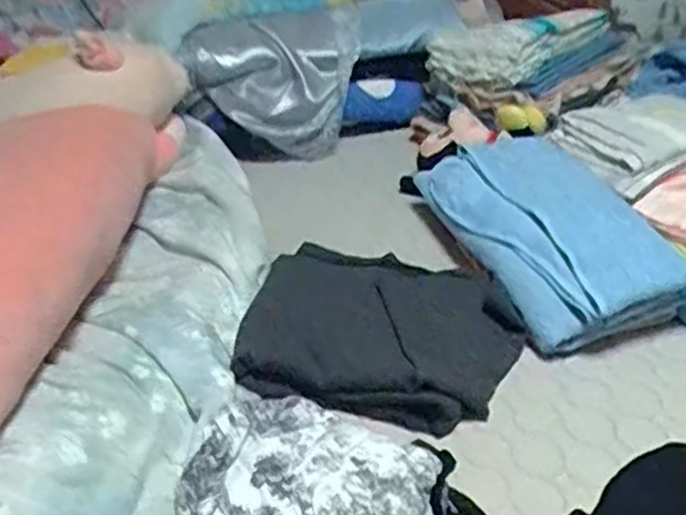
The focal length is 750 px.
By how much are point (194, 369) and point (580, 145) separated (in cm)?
64.4

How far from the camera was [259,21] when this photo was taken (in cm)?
120.5

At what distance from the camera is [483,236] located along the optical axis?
0.91 m

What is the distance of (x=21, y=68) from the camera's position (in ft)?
3.32

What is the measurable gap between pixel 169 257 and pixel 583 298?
0.49 m

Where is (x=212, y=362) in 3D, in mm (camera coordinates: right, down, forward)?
(-134, 108, 770)

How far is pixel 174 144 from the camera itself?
1.07 metres

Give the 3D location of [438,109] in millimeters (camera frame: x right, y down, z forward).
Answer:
(157, -241, 1224)

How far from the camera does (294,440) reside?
707 mm

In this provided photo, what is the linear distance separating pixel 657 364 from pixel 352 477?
1.233 ft

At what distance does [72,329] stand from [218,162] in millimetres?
361

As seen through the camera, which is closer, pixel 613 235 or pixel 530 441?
pixel 530 441

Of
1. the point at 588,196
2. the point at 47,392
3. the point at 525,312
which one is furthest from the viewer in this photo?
the point at 588,196

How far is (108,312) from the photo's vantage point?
844 millimetres

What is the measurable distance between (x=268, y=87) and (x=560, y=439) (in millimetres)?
691

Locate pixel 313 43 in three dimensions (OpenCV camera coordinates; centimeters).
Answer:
(-4.4, -32.3, 114.0)

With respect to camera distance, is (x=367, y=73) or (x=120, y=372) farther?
(x=367, y=73)

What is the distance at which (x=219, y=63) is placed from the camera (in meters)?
1.14

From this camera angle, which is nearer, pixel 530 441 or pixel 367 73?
pixel 530 441

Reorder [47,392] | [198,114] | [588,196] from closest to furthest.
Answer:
[47,392], [588,196], [198,114]

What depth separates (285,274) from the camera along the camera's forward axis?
909 millimetres

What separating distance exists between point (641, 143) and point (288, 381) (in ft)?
1.99

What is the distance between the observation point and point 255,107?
1.16 meters
